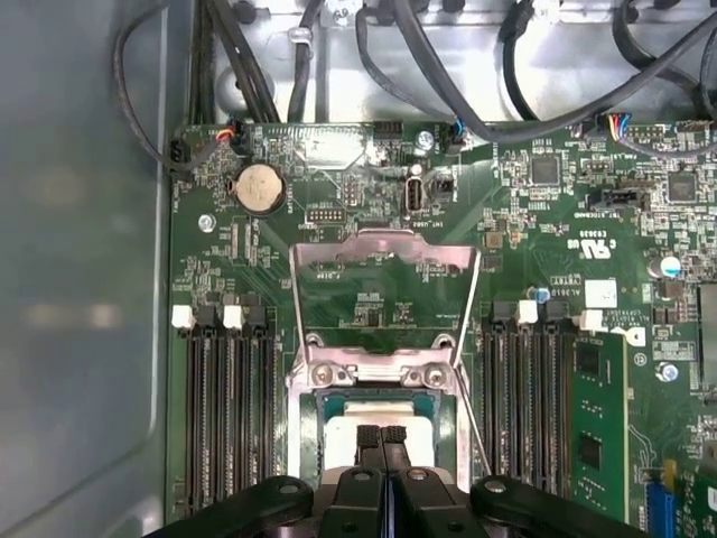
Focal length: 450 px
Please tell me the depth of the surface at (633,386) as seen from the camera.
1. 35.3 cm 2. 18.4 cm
2
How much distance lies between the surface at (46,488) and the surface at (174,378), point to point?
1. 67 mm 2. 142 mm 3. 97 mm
1
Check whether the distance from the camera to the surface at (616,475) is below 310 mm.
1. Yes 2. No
1
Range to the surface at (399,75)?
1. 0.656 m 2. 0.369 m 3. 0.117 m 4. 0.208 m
4
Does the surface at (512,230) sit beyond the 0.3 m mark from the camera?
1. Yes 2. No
2
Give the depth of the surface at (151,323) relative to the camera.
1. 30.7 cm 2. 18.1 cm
2
